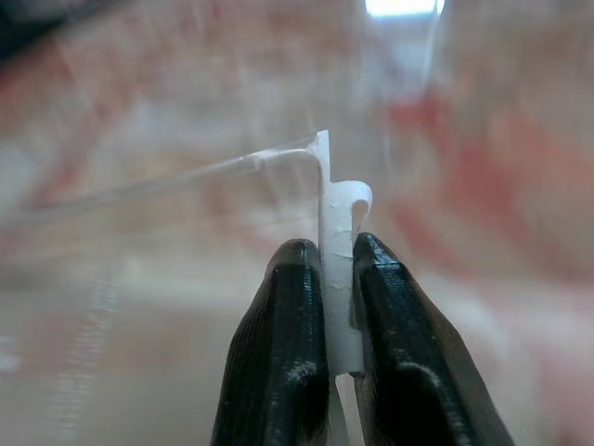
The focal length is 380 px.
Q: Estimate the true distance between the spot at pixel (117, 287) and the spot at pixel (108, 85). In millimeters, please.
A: Roughly 234 millimeters.
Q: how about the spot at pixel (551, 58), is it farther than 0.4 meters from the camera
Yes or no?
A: no
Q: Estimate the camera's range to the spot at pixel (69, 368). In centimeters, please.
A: 13.5 centimeters.
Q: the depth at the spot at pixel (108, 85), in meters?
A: The spot at pixel (108, 85) sits about 0.320 meters away.
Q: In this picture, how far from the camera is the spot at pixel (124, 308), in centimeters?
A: The camera is 15.1 centimeters from the spot at pixel (124, 308).
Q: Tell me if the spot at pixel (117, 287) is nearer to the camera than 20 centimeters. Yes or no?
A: yes
